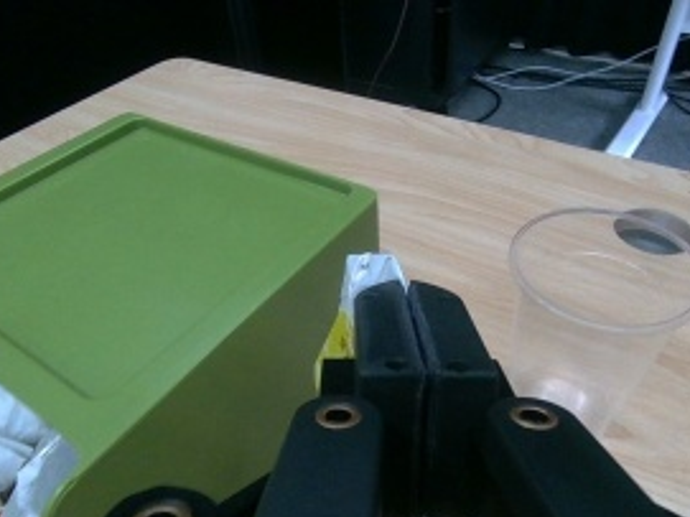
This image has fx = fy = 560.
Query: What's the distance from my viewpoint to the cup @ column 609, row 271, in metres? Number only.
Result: 0.238
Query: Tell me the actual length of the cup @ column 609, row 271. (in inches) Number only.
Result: 3.5
